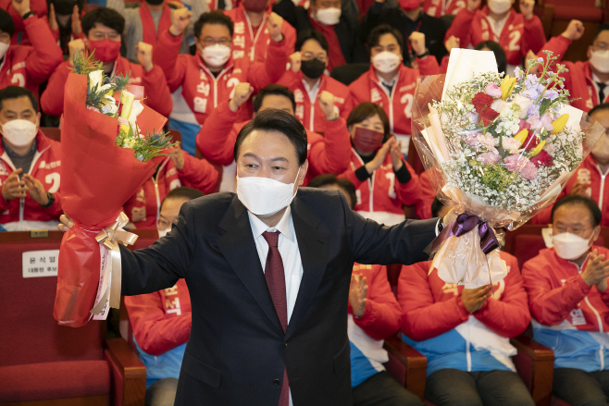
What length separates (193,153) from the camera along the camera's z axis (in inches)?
167

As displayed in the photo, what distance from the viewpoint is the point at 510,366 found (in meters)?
2.86

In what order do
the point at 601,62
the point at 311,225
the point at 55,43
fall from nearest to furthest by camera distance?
the point at 311,225, the point at 55,43, the point at 601,62

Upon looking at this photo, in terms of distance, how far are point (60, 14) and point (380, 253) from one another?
12.9 ft

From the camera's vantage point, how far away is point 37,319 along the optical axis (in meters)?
2.59

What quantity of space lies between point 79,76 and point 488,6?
5131mm

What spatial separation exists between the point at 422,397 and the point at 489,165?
4.93 ft

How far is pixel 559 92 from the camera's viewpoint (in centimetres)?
156

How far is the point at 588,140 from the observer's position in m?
1.62

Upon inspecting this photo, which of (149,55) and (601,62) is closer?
(149,55)

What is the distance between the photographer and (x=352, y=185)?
10.5ft

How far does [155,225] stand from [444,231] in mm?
2355

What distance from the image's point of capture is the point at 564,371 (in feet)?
9.50

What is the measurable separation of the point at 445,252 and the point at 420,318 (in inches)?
51.4

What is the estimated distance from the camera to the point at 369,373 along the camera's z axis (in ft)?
9.04

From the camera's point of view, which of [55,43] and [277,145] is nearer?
[277,145]

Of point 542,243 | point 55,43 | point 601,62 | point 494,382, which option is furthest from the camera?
point 601,62

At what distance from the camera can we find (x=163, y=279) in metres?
1.53

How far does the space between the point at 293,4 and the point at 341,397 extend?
431 centimetres

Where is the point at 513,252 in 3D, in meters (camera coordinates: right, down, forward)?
(1.20, 0.28, 3.38)

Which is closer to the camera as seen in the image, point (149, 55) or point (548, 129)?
point (548, 129)

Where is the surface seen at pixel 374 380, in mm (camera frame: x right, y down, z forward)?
(321, 815, 2705)

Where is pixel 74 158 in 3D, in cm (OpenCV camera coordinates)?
(-53, -10, 135)
